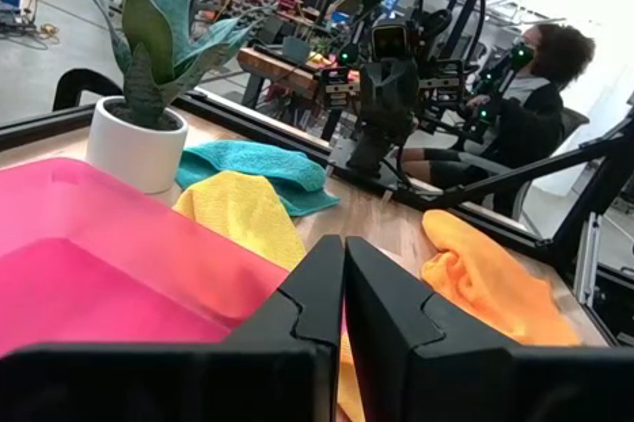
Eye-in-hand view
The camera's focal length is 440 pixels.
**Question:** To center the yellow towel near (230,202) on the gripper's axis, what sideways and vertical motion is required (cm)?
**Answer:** 8.1 centimeters to the left and 9.5 centimeters down

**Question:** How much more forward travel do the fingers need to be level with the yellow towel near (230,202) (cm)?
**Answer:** 26.3 centimeters

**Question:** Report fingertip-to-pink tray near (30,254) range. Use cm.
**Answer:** 31.9 centimeters

